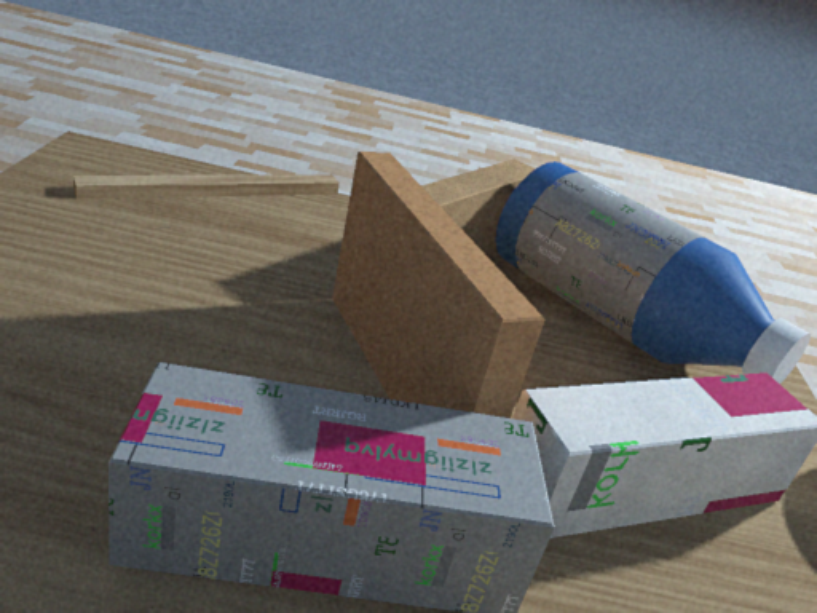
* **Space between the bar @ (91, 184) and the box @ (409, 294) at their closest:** 113 millimeters
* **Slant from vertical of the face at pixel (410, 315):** 0°
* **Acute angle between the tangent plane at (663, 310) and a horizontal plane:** 81°
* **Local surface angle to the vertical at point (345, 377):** 90°
